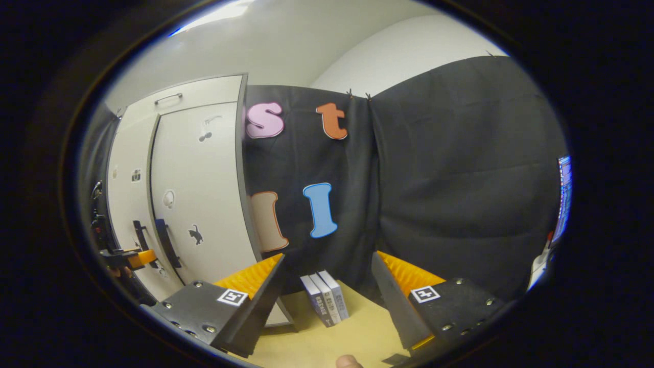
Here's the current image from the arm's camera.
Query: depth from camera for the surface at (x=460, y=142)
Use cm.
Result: 50.4 centimetres
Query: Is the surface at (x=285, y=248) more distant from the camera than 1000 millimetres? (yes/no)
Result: no
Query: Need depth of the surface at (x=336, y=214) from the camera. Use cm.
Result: 86.6 centimetres
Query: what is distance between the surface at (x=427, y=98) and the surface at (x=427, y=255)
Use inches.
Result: 35.7 inches
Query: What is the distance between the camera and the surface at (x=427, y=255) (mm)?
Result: 643 millimetres
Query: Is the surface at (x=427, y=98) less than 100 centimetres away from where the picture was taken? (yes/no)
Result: yes
